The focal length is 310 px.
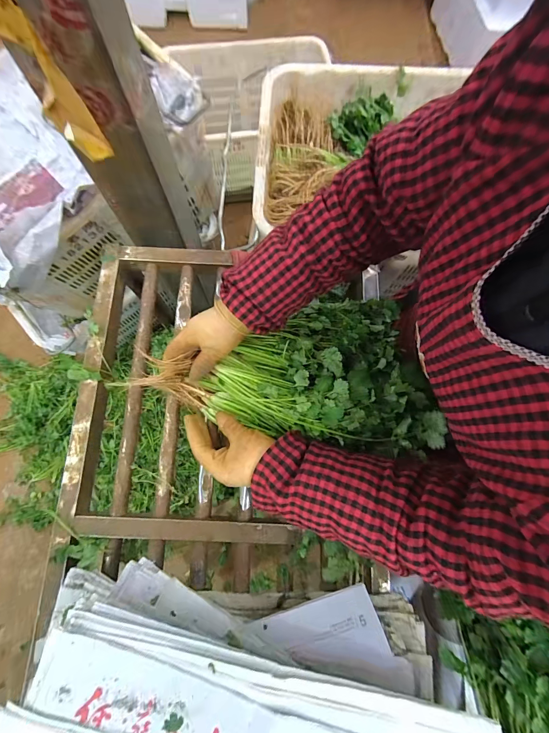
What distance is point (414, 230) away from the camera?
32.2 cm

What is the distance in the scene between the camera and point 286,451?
0.36 meters

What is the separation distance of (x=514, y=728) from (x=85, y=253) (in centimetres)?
108.2

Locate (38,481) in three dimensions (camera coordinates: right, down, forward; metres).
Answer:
(-0.902, 0.441, 1.197)

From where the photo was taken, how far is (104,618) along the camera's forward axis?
29.4 cm

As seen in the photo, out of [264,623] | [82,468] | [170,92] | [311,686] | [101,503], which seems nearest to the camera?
[311,686]

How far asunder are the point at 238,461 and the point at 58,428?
1139 millimetres

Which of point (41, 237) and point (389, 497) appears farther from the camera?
point (41, 237)

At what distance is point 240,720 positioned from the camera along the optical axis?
0.857ft

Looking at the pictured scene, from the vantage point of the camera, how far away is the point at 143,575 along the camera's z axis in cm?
34.6

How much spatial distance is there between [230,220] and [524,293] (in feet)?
5.36

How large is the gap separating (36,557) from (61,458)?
1.175 feet

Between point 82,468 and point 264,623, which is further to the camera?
point 82,468

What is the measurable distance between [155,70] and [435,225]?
846mm

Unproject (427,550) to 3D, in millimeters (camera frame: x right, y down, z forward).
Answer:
(140, 168, 286)

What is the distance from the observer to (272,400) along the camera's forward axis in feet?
1.34

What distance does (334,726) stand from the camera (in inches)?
10.36

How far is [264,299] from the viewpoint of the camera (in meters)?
0.37

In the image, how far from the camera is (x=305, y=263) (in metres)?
0.35

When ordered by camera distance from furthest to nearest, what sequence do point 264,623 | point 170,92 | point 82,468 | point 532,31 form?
point 170,92 > point 82,468 > point 264,623 > point 532,31

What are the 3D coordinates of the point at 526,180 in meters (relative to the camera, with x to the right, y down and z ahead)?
(0.159, -0.118, 0.198)

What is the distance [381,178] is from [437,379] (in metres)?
0.20

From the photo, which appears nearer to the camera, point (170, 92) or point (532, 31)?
point (532, 31)
